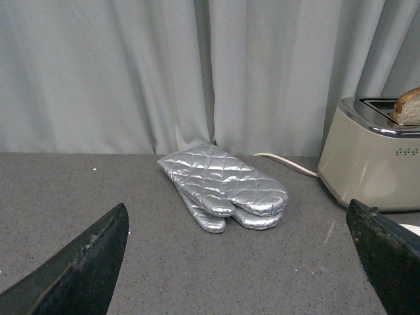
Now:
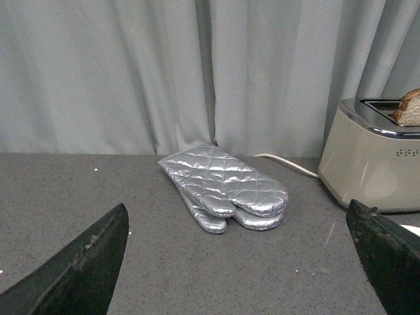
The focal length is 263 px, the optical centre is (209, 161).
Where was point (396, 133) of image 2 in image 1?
[395, 132]
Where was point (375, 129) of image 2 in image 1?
[374, 128]
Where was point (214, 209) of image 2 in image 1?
[213, 209]
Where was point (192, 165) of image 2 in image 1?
[191, 164]
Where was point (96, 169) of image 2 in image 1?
[94, 169]
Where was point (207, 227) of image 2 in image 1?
[206, 226]
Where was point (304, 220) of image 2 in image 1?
[303, 219]
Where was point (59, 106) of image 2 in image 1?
[57, 105]
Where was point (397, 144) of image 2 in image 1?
[396, 143]
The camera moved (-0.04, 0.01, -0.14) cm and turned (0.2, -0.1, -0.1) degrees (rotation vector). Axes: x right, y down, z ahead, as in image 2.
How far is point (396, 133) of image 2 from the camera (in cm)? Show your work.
Same point in image 1: (395, 132)
Lens distortion: small
Without the rotation = (395, 132) rotated by (-0.2, 0.1, 0.1) degrees = (396, 133)
Disparity in x = 396 - 396 = 0 px, too small to triangulate
Depth ≈ 40.2 cm
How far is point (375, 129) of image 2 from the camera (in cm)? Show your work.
Same point in image 1: (374, 128)
Lens distortion: small
Without the rotation = (374, 128) rotated by (-0.2, 0.1, 0.1) degrees = (375, 129)
Disparity in x = 375 - 375 = 0 px, too small to triangulate
Depth ≈ 41.9 cm
